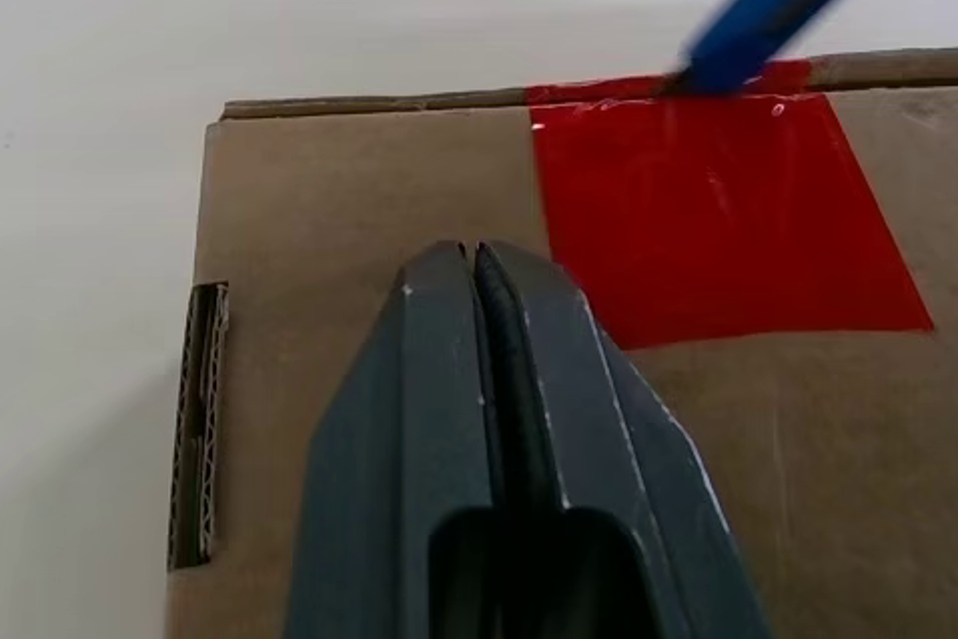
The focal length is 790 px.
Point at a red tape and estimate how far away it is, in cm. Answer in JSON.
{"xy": [702, 217], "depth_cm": 11.1}
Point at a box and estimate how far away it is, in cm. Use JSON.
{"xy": [291, 295], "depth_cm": 10.5}
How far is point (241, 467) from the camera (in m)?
0.092
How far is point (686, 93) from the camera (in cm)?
12.9
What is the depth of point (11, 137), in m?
0.175
